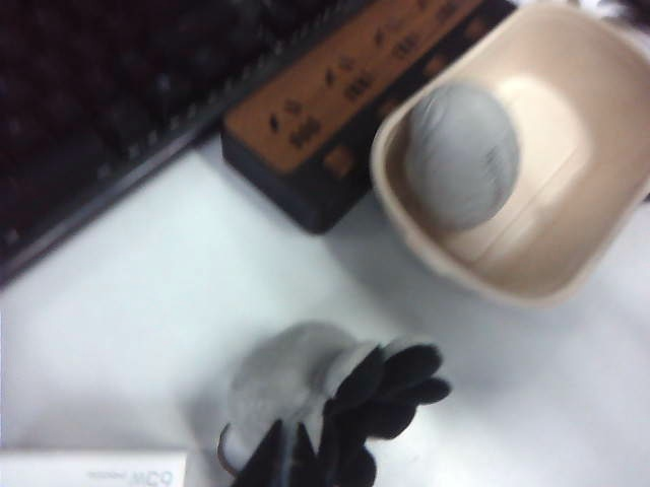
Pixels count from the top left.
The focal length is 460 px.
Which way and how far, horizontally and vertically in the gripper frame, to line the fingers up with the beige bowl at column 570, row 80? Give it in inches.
It's 6.1 inches right and 1.1 inches up.
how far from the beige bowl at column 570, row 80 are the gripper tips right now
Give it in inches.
Something like 11.3 inches.
